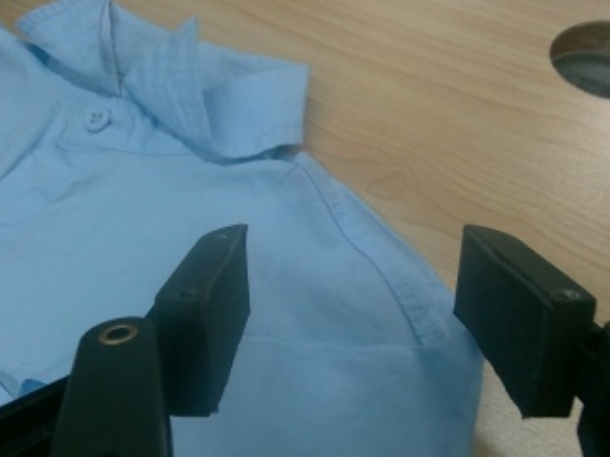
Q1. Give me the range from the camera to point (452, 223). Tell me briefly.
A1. Point (452, 223) appears at a camera distance of 141 millimeters.

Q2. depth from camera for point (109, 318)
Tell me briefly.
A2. The camera's distance to point (109, 318) comes out to 136 millimeters.

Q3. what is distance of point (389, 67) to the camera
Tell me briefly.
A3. Measured from the camera, point (389, 67) is 182 millimeters away.

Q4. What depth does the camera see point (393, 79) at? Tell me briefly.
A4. In camera coordinates, point (393, 79) has a depth of 178 millimeters.

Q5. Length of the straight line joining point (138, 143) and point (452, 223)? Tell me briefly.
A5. The distance separating point (138, 143) and point (452, 223) is roughly 124 millimeters.

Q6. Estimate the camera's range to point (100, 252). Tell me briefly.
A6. Point (100, 252) appears at a camera distance of 148 millimeters.

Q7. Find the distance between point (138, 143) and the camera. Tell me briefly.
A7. In camera coordinates, point (138, 143) has a depth of 167 millimeters.

